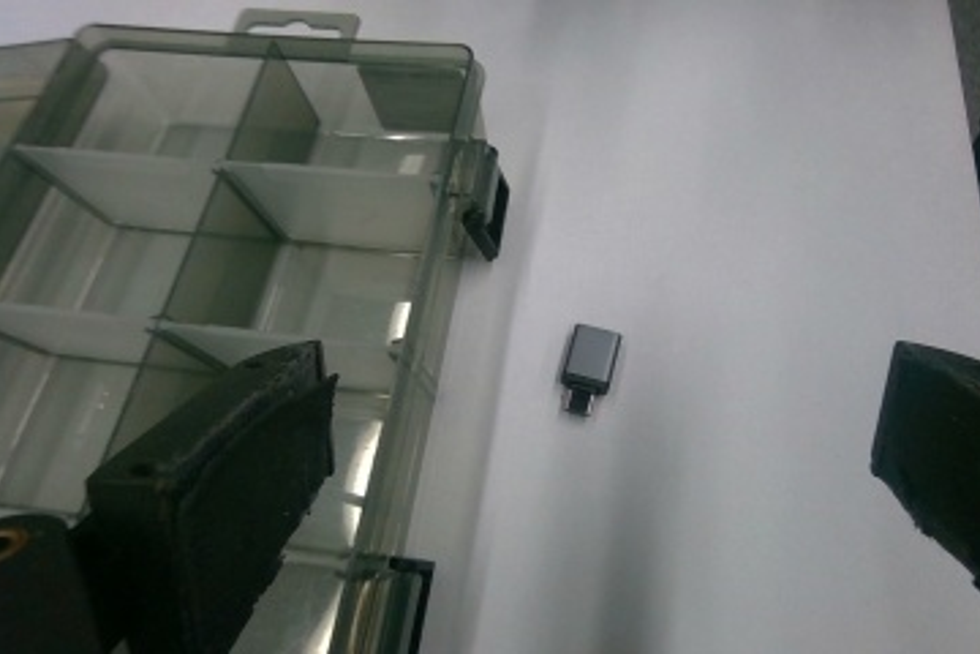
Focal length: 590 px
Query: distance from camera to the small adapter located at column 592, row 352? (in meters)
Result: 0.175 m
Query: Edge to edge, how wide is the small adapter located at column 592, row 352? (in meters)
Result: 0.013 m
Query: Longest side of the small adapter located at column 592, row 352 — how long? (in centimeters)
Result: 2.5 cm
